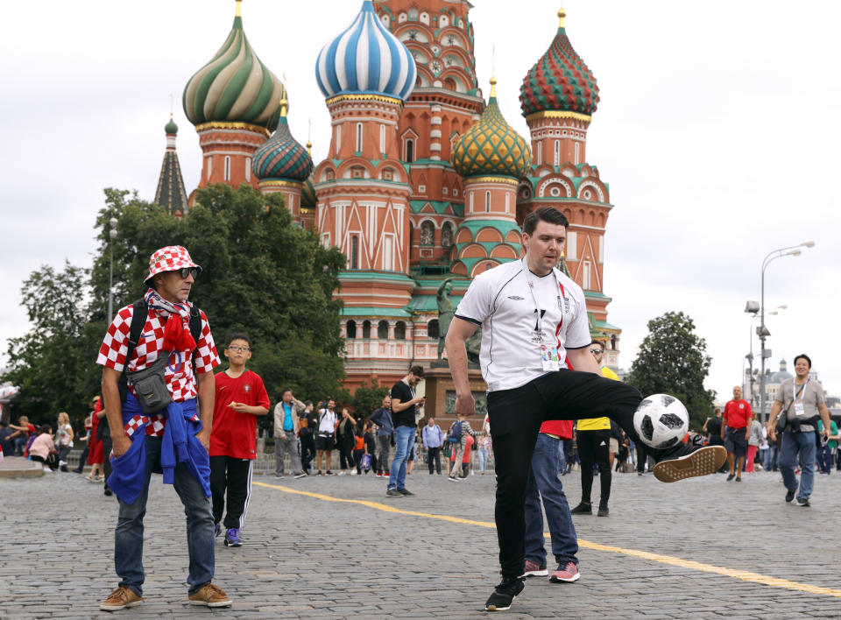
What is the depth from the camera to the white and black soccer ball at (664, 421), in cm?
561.7
